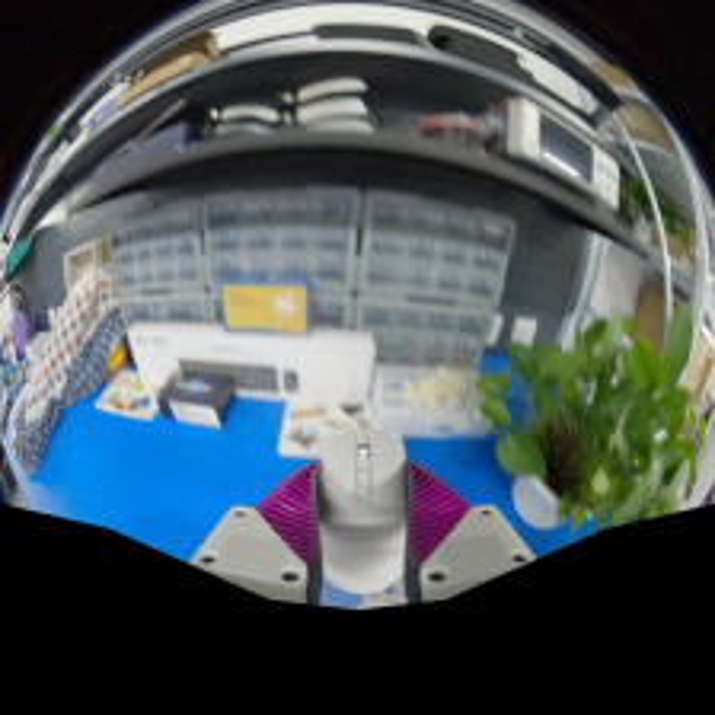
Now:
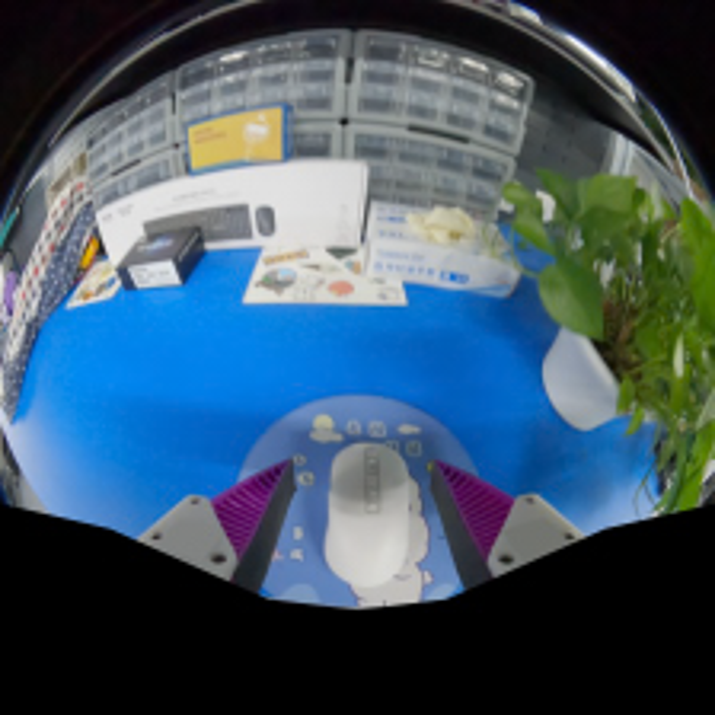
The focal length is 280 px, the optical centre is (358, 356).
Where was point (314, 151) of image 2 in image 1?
[330, 319]
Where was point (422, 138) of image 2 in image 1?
[418, 307]
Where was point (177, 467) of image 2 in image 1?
hidden
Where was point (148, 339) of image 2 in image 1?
[196, 472]
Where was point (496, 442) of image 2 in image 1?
hidden
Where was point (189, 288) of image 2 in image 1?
[227, 430]
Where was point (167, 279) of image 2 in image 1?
[208, 421]
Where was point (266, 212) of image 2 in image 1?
[291, 375]
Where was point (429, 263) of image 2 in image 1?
[422, 421]
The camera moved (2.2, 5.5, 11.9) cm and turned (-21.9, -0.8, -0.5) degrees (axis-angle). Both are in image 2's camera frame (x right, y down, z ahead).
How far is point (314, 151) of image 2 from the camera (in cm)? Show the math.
Same point in image 1: (330, 319)
Lens distortion: too large to triangulate
Depth ≈ 33.1 cm
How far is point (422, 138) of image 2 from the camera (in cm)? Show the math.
Same point in image 1: (418, 307)
Lens distortion: too large to triangulate
Depth ≈ 31.4 cm
